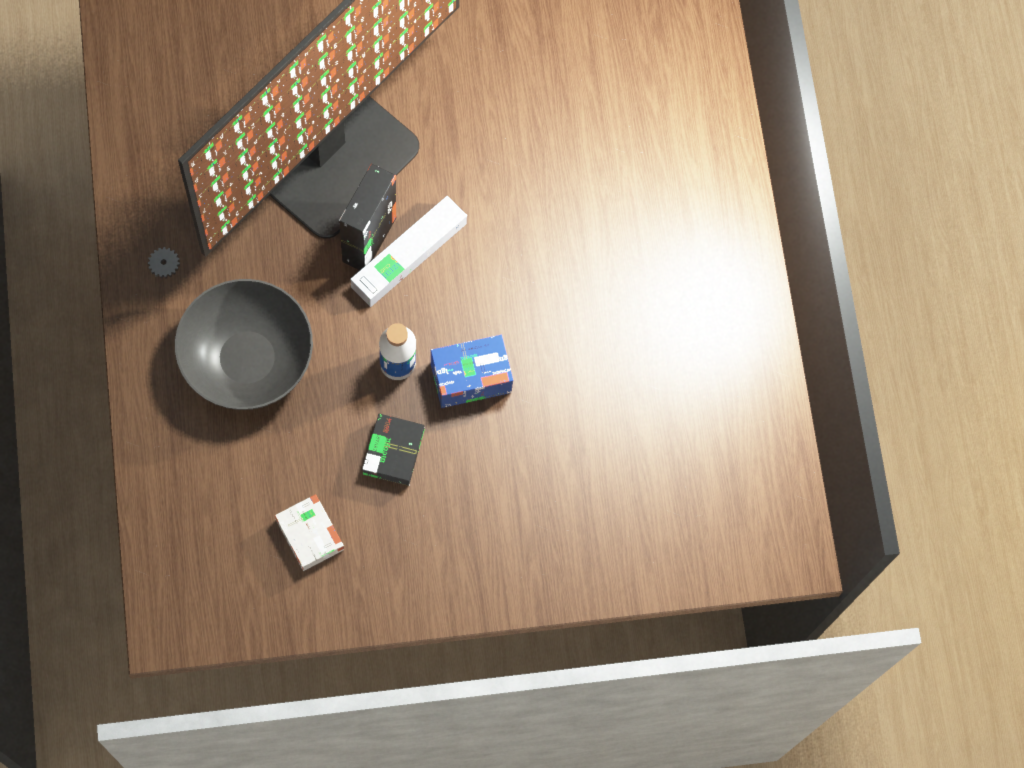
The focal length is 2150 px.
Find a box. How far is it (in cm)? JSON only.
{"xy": [393, 449], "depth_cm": 308.1}
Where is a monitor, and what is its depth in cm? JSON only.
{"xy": [311, 123], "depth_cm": 302.9}
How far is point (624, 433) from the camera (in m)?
3.13
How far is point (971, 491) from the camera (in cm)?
399.4
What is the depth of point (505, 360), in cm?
309.6
